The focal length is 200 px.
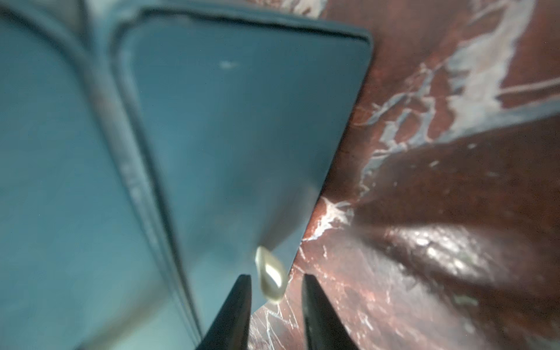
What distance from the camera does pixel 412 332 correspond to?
8.8 cm

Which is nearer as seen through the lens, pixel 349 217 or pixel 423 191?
pixel 423 191

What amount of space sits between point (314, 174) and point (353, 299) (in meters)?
0.07

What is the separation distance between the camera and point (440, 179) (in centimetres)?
6.5

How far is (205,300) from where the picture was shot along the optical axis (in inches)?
3.71

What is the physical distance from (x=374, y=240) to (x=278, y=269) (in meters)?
0.05

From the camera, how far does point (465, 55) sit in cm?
5.3

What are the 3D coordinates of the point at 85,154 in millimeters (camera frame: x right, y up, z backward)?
(-37, 3, -38)

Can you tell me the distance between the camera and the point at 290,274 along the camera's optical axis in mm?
168

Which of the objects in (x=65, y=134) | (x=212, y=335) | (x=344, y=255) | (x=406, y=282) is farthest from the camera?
(x=344, y=255)

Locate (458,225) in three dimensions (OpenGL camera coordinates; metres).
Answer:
(0.060, -0.016, -0.064)

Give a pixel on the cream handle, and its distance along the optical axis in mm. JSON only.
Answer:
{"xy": [270, 273], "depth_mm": 94}

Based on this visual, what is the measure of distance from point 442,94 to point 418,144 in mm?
16

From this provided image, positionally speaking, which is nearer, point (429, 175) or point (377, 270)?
point (429, 175)

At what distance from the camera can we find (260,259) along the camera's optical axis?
0.10 meters

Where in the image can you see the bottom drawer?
(242, 121)

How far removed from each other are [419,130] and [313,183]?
4.8cm

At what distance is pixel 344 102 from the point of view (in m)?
0.07

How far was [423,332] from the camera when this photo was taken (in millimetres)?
84
